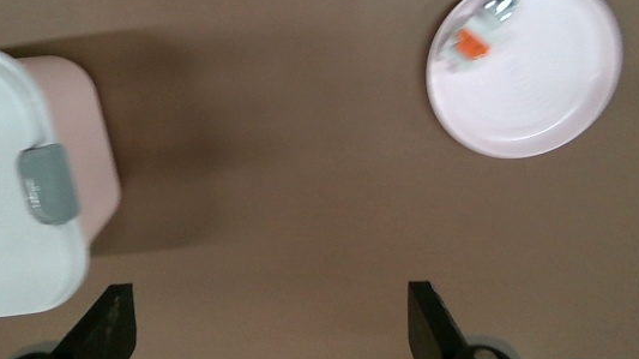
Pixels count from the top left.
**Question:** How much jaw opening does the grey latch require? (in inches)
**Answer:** 1.5

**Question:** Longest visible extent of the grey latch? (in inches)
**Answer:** 2.6

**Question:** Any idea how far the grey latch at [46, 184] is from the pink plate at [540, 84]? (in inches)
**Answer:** 18.6

